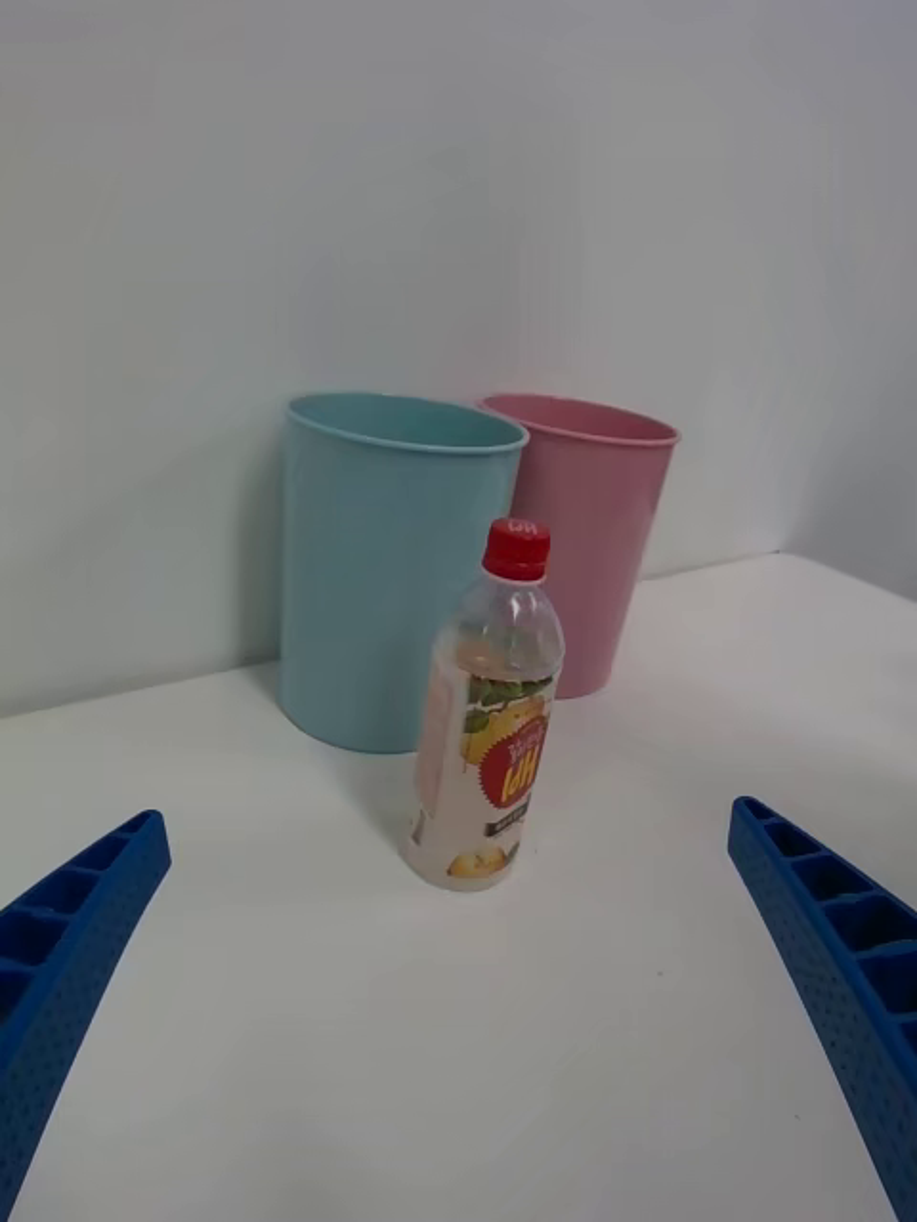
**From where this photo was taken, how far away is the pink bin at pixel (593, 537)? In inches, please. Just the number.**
22

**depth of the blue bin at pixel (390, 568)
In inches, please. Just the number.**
18

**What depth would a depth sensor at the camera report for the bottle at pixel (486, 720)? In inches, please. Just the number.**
15

